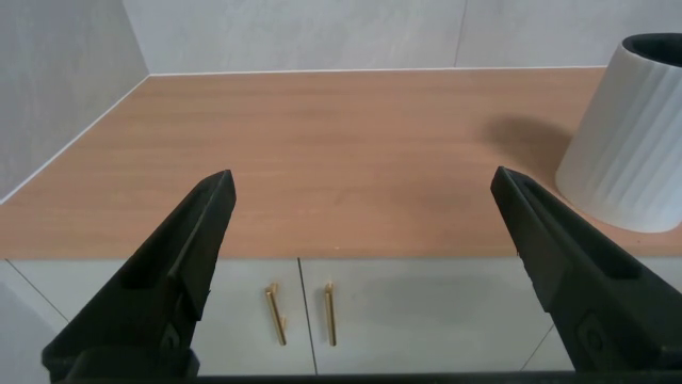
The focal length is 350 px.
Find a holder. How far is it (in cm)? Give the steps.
Location: (629, 139)
Edges: (618, 47), (618, 227)
Size in pixels = 227 − 47 = 180 px
Actual size ≈ 22.5 cm
Distance from the camera = focal length × actual size / size in pixels = 350 × 22.5 / 180 = 43.8 cm
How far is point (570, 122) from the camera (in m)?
0.68
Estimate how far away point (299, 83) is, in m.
0.85
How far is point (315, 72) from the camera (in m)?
0.91
